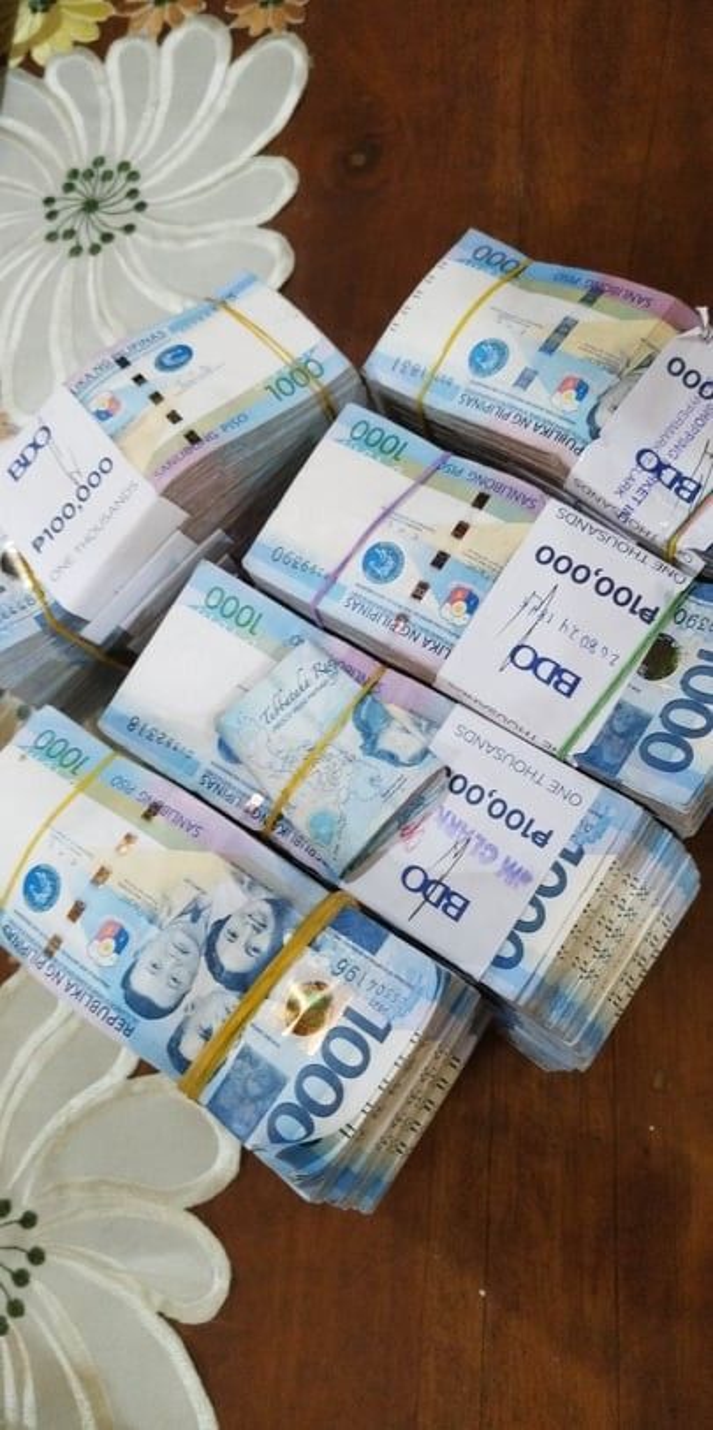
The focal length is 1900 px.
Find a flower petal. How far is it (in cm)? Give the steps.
Position in the image: (145, 1145)
Edge pixels: (53, 1142), (238, 1149)
Size in pixels = √((238 - 53)² + (1149 - 1142)²) = 185 px
Physical size ≈ 5.5 cm
Distance = focal length × physical size / size in pixels = 1900 × 5.5 / 185 = 56.5 cm
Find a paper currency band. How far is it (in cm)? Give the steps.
Position in the image: (261, 992)
Edge pixels: (182, 1091), (340, 890)
Size in pixels = √((340 - 182)² + (1091 - 890)²) = 256 px
Physical size ≈ 6.5 cm
Distance = focal length × physical size / size in pixels = 1900 × 6.5 / 256 = 48.2 cm
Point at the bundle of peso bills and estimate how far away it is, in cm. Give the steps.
Position in the image: (455, 859)
Edge pixels: (154, 642), (655, 954)
Size in pixels = √((655 - 154)² + (954 - 642)²) = 590 px
Physical size ≈ 15.5 cm
Distance = focal length × physical size / size in pixels = 1900 × 15.5 / 590 = 49.9 cm
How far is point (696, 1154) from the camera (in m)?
0.527
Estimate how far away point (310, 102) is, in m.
0.674
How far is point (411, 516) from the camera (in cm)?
52.1
